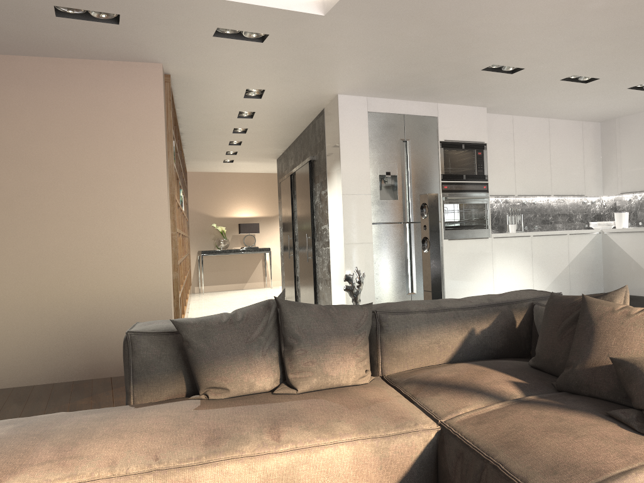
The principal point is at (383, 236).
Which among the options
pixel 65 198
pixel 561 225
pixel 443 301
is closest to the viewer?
pixel 443 301

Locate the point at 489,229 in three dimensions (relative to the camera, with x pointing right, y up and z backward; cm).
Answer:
(126, 8, -655)

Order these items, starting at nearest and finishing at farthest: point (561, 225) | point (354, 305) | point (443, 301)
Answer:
point (354, 305) < point (443, 301) < point (561, 225)

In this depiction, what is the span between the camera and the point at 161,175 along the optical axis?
4489 mm

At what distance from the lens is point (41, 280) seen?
4220mm

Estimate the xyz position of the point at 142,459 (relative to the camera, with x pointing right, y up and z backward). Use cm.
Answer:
(-71, -66, -164)

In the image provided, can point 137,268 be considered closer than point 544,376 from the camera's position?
No

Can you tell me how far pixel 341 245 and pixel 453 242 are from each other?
1339 mm

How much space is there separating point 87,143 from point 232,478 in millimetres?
3558

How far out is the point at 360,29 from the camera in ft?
12.9

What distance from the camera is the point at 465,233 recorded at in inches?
251

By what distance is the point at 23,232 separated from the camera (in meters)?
4.19

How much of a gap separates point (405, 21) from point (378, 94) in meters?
1.94

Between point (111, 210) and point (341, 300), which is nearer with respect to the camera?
point (111, 210)

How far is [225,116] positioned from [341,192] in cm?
190

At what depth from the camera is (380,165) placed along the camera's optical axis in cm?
590

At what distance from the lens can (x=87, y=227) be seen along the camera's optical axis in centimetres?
432

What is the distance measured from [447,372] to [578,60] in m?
3.58

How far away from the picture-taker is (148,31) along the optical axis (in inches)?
150

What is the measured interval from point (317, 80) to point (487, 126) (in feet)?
7.59

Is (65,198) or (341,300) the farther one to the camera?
(341,300)

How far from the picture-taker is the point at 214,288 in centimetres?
1157

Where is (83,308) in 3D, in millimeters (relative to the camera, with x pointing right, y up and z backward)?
(-2330, -564, -4303)
